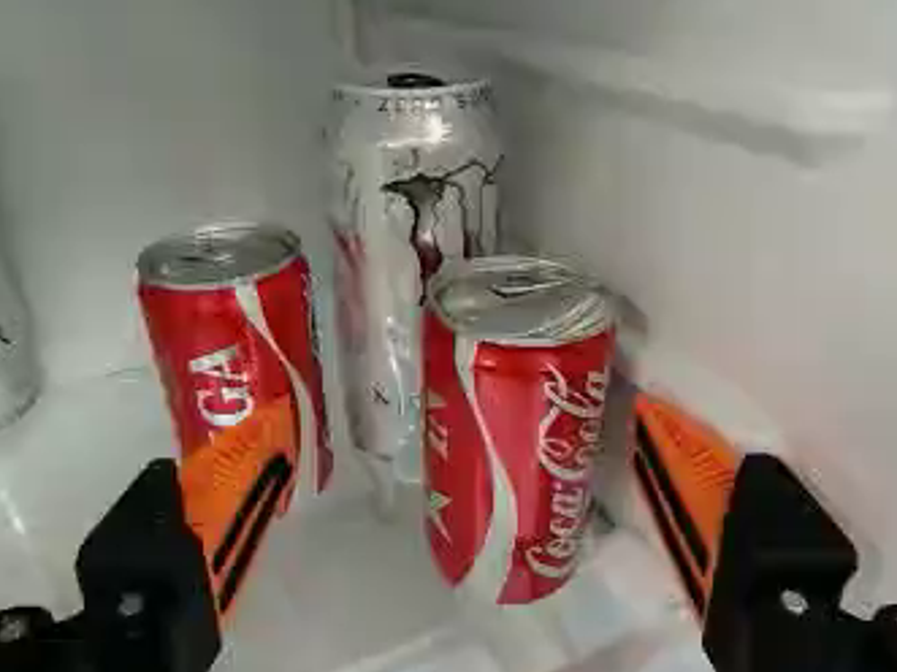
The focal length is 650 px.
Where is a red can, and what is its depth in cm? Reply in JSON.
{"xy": [518, 329], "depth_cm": 17.5}
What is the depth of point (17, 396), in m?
0.298
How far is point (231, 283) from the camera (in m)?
0.204
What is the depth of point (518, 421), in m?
0.177
